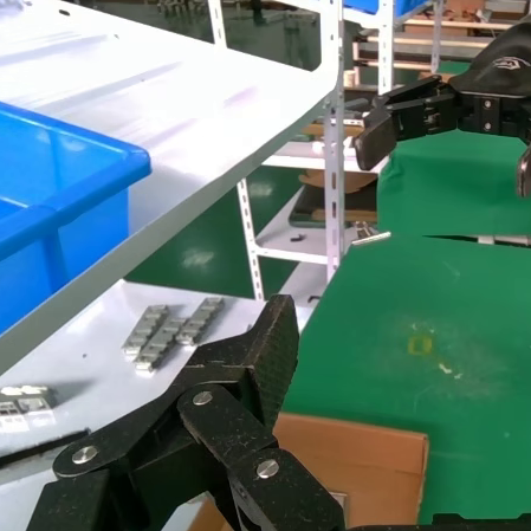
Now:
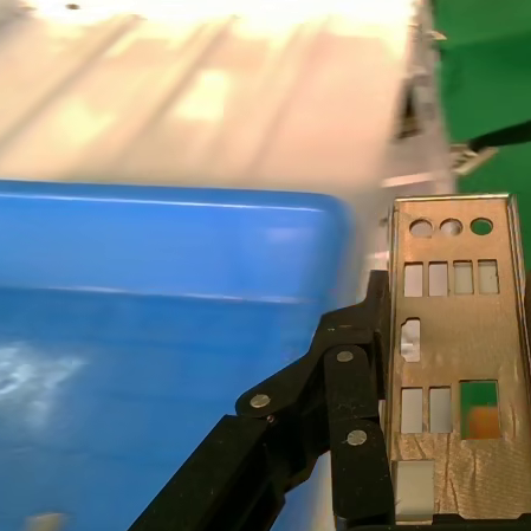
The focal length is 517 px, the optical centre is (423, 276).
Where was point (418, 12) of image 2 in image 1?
[330, 96]
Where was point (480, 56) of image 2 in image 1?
[423, 169]
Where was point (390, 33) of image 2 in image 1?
[300, 102]
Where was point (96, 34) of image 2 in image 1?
[73, 36]
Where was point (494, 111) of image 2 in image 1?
[425, 219]
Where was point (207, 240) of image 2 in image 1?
[47, 158]
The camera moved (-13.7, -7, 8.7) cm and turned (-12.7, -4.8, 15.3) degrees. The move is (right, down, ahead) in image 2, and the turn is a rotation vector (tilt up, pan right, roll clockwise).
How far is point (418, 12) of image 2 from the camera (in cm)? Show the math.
Same point in image 1: (330, 96)
Lens distortion: small
Without the rotation = (330, 96) rotated by (12.7, 4.8, -15.3) degrees = (303, -10)
Parallax in x = 303 - 418 = -115 px
Pixels from centre = 303 - 423 = -120 px
Depth = (focal length * move right - pixels from centre * move ahead) / parallax = (517 * (-13.7) - (-120) * 8.7) / (-115) = (-7082.9 - (-1044)) / (-115) = -6038.9 / (-115) = 52.5 cm
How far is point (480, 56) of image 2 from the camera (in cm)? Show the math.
Same point in image 1: (423, 169)
Lens distortion: small
Without the rotation = (423, 169) rotated by (12.7, 4.8, -15.3) degrees = (421, 41)
Parallax in x = 421 - 480 = -59 px
Pixels from centre = 421 - 423 = -2 px
Depth = (focal length * move right - pixels from centre * move ahead) / parallax = (517 * (-13.7) - (-2) * 8.7) / (-59) = (-7082.9 - (-17.4)) / (-59) = -7065.5 / (-59) = 119.8 cm
